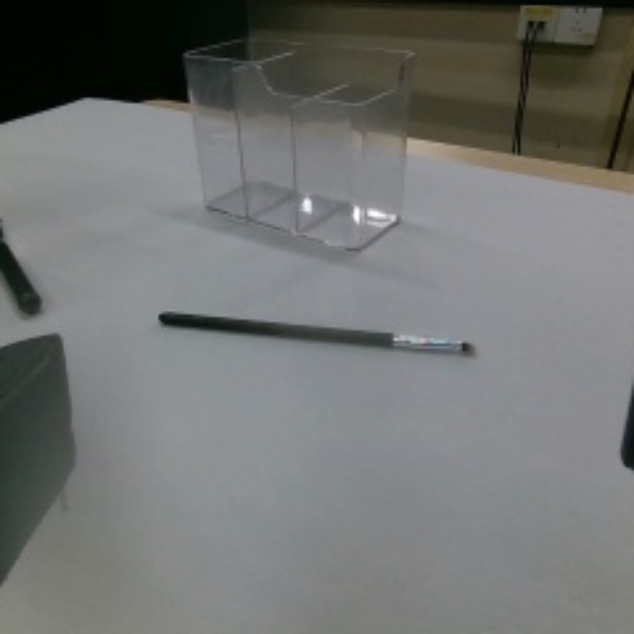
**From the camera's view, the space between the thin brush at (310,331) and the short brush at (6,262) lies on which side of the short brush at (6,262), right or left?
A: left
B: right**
B

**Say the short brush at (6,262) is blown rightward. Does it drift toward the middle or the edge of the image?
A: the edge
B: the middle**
B

